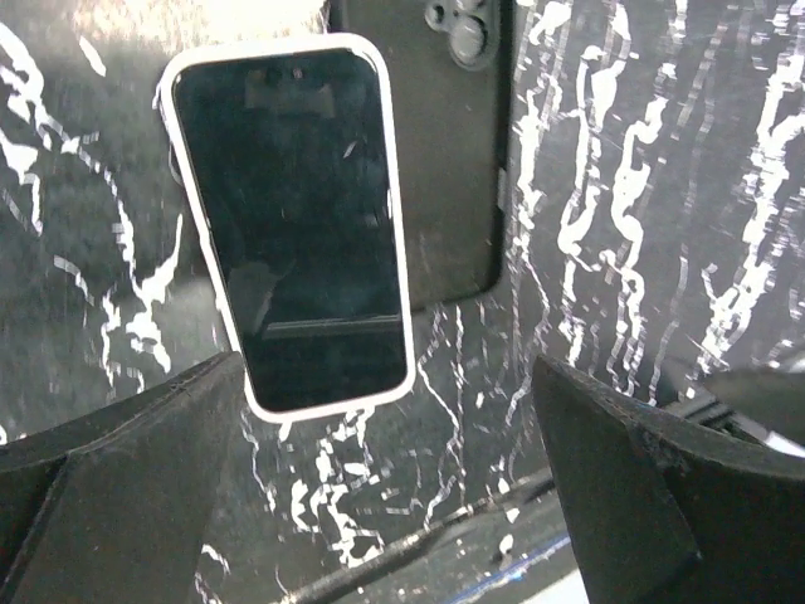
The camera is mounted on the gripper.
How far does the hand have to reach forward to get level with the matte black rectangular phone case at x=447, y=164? Around 107 mm
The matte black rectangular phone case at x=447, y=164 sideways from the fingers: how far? 25 mm right
